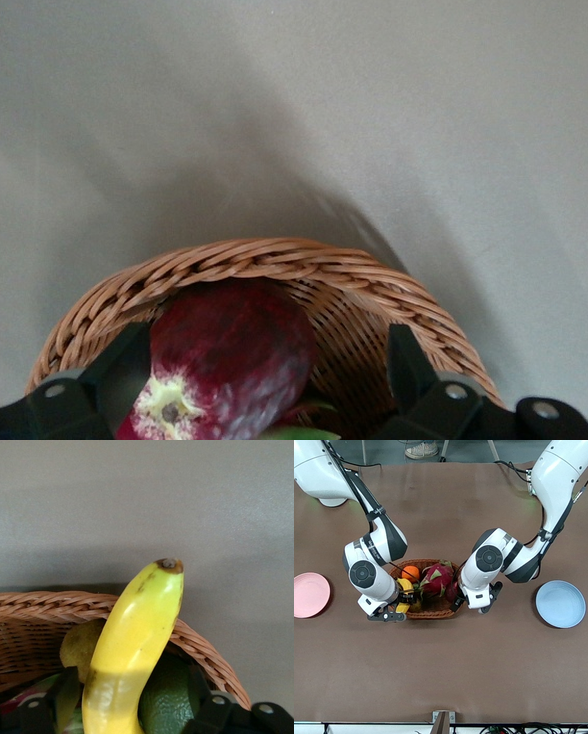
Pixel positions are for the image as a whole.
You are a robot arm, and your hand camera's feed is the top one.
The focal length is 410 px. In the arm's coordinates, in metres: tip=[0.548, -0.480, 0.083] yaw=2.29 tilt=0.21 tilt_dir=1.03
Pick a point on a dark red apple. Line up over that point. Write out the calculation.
Dark red apple: at (232, 351)
Spot straight below the gripper: (268, 313)
Gap right in the picture ≈ -0.016 m
Gap up in the picture ≈ -0.009 m
Picture right, in the arm's axes = (cos(yaw), sin(yaw)) = (cos(2.29), sin(2.29)) = (-0.659, 0.752)
Picture up, in the arm's axes = (-sin(yaw), cos(yaw)) = (-0.752, -0.659)
Move = gap right × picture right + gap up × picture up = -0.016 × (-0.659, 0.752) + (-0.009) × (-0.752, -0.659) = (0.017, -0.006) m
Goal = tip + move = (0.548, -0.480) + (0.017, -0.006) = (0.565, -0.486) m
Distance to move = √(0.017² + (-0.006)²) = 0.018 m
Already lined up (within 0.02 m)? 0.018 < 0.02, so yes
